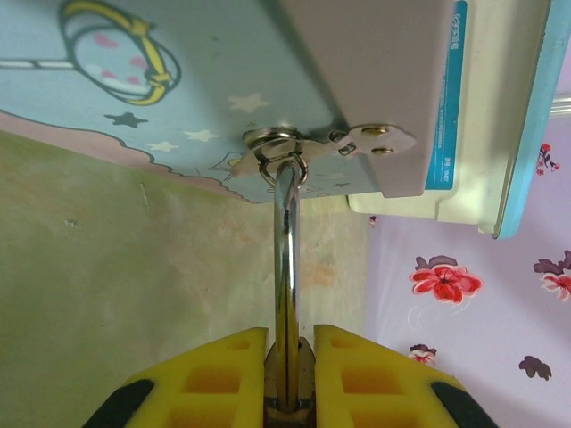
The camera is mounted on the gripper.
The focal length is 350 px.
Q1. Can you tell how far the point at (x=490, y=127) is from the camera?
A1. roughly 31.2 cm

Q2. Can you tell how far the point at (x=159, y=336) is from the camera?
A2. roughly 11.5 cm

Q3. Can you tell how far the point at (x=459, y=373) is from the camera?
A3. roughly 57.5 cm

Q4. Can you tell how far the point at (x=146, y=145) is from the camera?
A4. roughly 7.9 cm

